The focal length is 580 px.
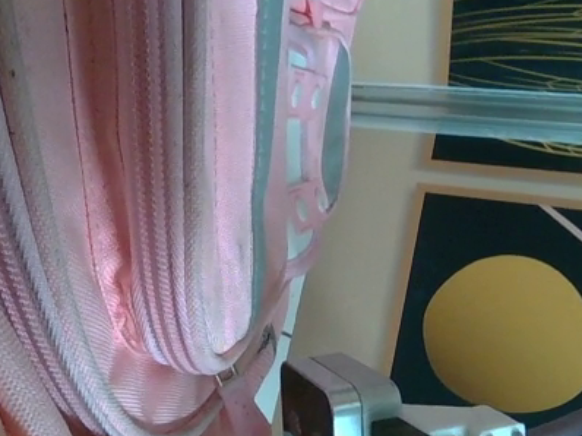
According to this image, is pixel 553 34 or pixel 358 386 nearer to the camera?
pixel 358 386

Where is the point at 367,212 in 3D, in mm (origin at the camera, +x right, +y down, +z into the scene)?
(94, -5, 742)

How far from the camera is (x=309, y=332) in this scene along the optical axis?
706 millimetres

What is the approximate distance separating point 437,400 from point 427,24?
0.40 m

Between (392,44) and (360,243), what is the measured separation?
0.757 ft

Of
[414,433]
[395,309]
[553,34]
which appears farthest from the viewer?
[395,309]

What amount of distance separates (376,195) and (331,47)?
43.3cm

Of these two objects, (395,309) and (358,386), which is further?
(395,309)

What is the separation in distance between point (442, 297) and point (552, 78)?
0.27m

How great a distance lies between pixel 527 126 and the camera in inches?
28.43

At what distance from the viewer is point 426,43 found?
65.7cm

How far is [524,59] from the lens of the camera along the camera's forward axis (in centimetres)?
65.4

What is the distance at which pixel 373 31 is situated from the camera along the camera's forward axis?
0.65m

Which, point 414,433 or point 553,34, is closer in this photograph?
point 414,433

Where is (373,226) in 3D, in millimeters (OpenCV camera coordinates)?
(100, 11, 736)

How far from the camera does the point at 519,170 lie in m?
0.72

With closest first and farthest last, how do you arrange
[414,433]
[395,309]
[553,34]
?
[414,433] → [553,34] → [395,309]

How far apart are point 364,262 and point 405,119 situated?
18.7cm

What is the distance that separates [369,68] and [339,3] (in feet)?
1.26

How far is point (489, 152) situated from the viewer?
0.74m

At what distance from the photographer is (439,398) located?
2.171 ft

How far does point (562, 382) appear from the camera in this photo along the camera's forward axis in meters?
0.64

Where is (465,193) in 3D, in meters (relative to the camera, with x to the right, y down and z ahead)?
(0.207, -0.027, 0.727)
